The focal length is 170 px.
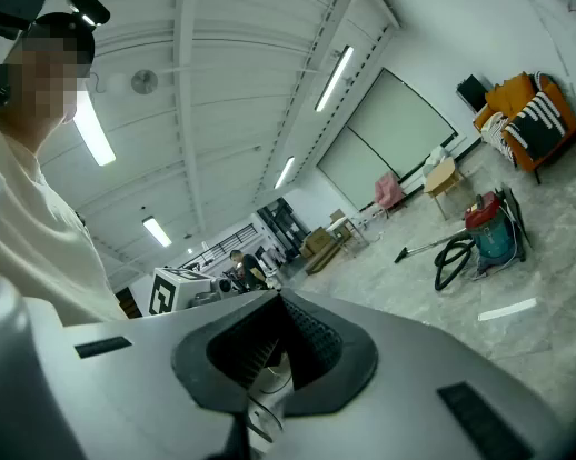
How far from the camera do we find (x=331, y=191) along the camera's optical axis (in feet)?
17.389

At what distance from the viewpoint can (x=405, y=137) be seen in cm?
318.8

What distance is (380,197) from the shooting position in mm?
4003

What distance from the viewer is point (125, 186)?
5.238 ft

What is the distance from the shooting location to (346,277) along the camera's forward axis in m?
2.940

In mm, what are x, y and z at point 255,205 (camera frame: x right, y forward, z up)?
(-964, 4850, 729)

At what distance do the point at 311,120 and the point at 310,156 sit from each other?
5.816ft

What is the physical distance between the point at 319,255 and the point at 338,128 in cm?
385.2

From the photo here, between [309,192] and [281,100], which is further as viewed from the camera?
[309,192]

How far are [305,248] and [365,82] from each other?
5.540 m

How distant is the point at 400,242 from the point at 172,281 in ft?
9.477

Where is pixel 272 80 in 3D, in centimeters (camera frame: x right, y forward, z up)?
(-18.4, 181.0, 206.7)

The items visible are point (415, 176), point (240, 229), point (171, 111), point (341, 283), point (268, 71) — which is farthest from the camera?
point (240, 229)

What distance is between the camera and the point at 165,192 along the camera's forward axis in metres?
2.235

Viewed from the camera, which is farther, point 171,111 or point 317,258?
point 317,258

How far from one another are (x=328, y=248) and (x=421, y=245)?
139.35 inches

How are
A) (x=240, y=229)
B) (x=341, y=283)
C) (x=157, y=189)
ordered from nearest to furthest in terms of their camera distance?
(x=157, y=189), (x=341, y=283), (x=240, y=229)

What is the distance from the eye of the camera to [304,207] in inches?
243.73

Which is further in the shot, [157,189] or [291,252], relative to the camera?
[291,252]

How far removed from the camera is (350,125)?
12.929 ft

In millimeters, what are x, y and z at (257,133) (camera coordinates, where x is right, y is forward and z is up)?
(-529, 2641, 1686)

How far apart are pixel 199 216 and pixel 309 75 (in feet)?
11.021

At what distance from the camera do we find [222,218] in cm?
434.5
